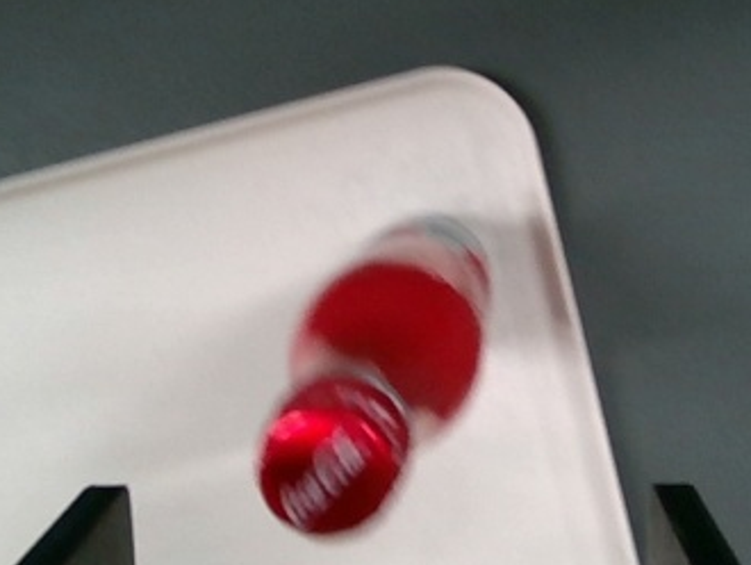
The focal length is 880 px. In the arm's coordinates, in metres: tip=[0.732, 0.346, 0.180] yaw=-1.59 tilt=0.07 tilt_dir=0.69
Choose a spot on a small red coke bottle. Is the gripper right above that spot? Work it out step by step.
Small red coke bottle: at (317, 468)
Where the gripper would land: (404, 420)
Error right in the picture ≈ -0.018 m
Error up in the picture ≈ -0.008 m
Picture right, in the arm's axes = (cos(yaw), sin(yaw)) = (cos(-1.59), sin(-1.59)) = (-0.019, -1.000)
Picture up, in the arm's axes = (-sin(yaw), cos(yaw)) = (1.000, -0.019)
Move = error right × picture right + error up × picture up = -0.018 × (-0.019, -1.000) + (-0.008) × (1.000, -0.019) = (-0.008, 0.018) m
Target = tip + move = (0.732, 0.346) + (-0.008, 0.018) = (0.724, 0.364) m
Distance to move = √((-0.008)² + 0.018²) = 0.01970 m
Lined up (within 0.02 m)? 0.01970 < 0.02, so yes
